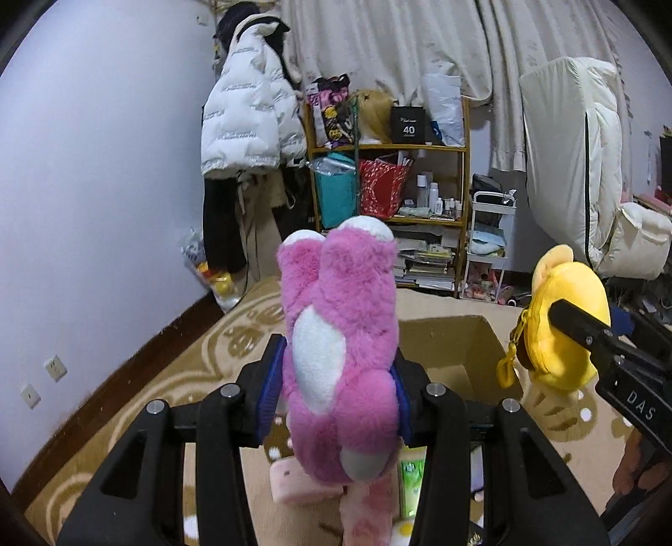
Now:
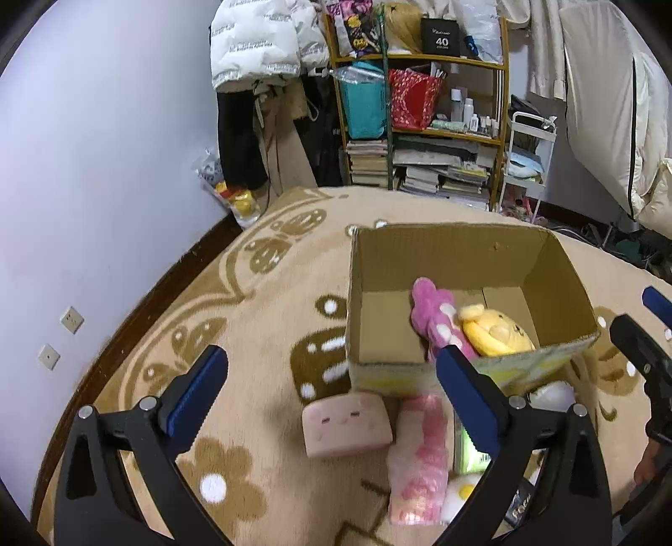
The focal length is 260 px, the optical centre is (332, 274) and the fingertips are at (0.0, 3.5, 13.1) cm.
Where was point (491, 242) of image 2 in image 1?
[426, 332]
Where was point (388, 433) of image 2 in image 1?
[339, 485]
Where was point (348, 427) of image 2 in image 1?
[306, 479]
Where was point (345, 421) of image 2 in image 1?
[303, 474]
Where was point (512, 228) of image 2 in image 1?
[442, 321]
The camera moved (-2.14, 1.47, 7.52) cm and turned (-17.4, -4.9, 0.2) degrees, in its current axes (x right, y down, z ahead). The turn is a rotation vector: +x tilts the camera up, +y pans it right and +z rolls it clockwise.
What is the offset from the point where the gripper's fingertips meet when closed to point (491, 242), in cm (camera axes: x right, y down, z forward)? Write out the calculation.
Same point in image 1: (426, 332)
Lens distortion: too large to triangulate
Depth by eye ~ 24.7 cm
Right of the camera ~ 17.6 cm
Down from the camera ~ -3.5 cm
From the fingertips = (right, down, depth) - fingertips = (17.6, -3.5, 24.7) - (0.0, 3.5, 13.1) = (17.6, -7.0, 11.6) cm
Between the fingers? no
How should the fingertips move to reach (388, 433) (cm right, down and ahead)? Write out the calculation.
Same point in image 1: (339, 485)
Lens distortion: too large to triangulate
Depth by eye ~ 19.2 cm
Right of the camera ~ 4.9 cm
Down from the camera ~ 13.9 cm
From the fingertips = (right, down, depth) - fingertips = (4.9, 13.9, 19.2) - (0.0, 3.5, 13.1) = (4.9, 10.4, 6.1) cm
Between the fingers? no
